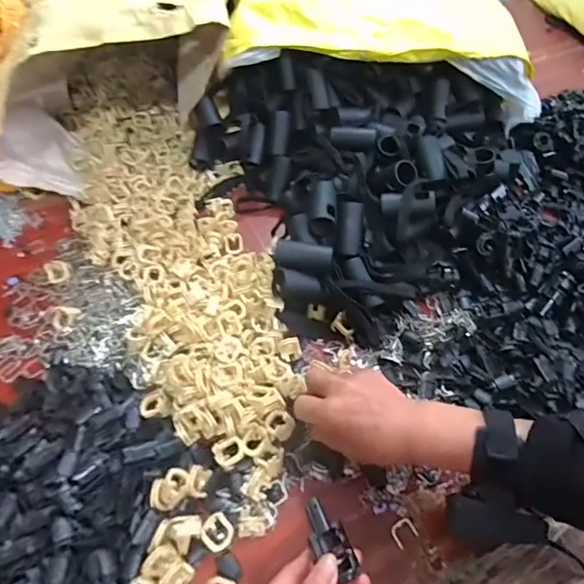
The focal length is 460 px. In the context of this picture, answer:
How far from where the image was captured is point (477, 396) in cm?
45.4

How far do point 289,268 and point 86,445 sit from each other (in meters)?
0.235

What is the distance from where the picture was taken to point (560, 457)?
1.061 feet

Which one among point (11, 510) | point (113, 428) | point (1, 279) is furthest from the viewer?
point (1, 279)

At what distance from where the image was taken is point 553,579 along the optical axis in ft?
1.235

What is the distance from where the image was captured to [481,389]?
1.489 feet

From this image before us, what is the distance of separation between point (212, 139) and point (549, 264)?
0.461 metres

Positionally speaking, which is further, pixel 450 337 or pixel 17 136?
pixel 17 136

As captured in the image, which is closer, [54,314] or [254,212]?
[54,314]

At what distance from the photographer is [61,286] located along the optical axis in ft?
1.882

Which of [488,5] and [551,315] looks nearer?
[551,315]

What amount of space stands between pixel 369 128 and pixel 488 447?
401 millimetres

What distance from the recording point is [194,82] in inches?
23.17

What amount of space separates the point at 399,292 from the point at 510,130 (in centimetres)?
35.2

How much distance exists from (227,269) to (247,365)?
115 mm

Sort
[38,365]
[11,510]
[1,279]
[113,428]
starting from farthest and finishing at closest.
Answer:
1. [1,279]
2. [38,365]
3. [113,428]
4. [11,510]

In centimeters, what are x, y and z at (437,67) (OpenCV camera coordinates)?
(21.3, -33.0, 61.6)

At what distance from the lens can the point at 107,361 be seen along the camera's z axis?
0.509 metres

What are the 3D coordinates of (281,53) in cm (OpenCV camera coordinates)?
(-1.3, -31.8, 57.9)

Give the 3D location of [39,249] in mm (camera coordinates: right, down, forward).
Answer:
(-306, -59, 614)

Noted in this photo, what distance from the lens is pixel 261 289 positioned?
0.523m

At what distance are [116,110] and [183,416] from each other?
1.509 feet

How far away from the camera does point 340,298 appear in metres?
0.498
